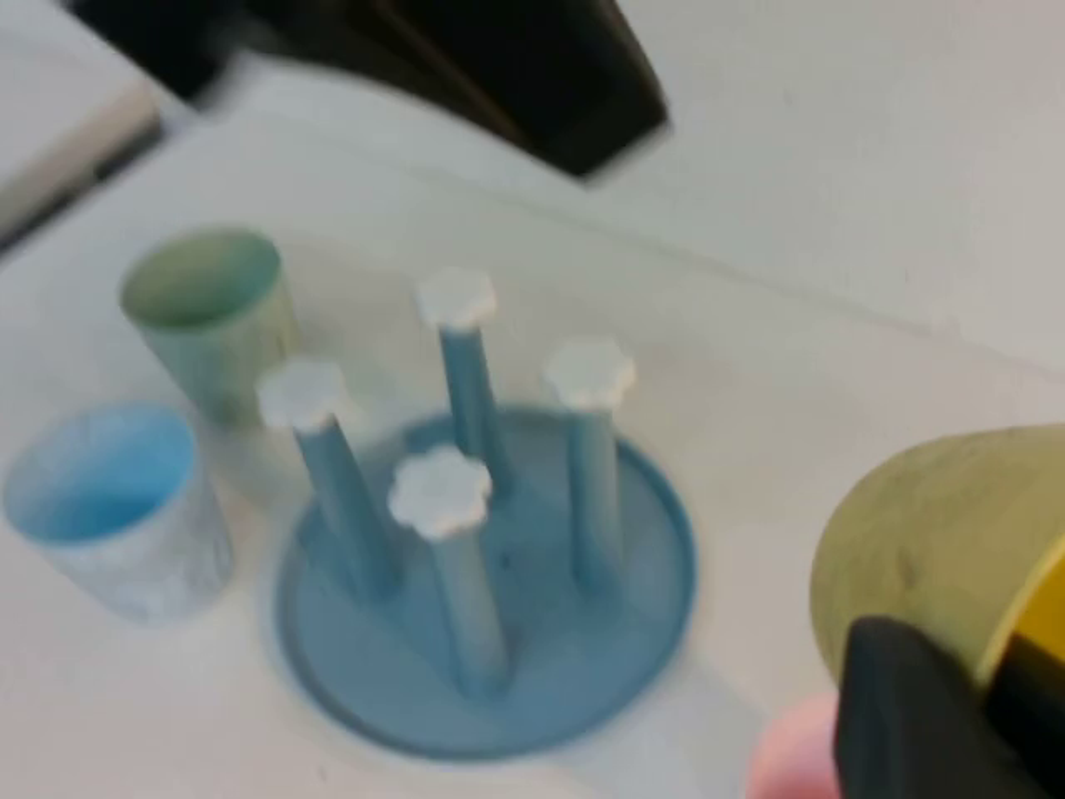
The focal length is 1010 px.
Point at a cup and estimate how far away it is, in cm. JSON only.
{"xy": [205, 298], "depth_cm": 52.9}
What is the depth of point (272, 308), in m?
0.483
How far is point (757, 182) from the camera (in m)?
0.540
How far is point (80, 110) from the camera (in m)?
0.770
